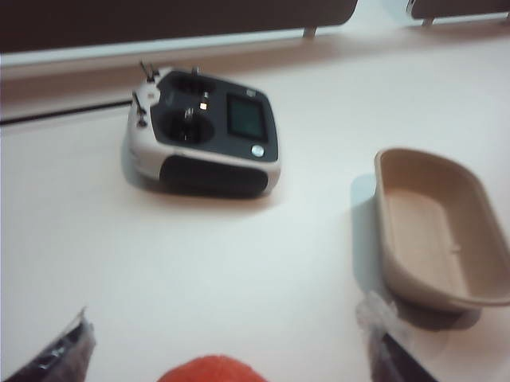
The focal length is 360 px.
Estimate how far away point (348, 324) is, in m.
0.282
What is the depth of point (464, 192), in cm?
37.9
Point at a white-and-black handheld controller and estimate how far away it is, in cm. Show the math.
Location: (202, 130)
Opposite edges: (127, 123), (277, 137)
Span in the image = sqrt((277 - 127)**2 + (137 - 123)**2) = 151 px
True span ~ 14.8 cm
Depth = focal length * true span / span in the image = 360 * 14.8 / 151 = 35.3 cm
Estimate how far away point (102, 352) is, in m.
0.238
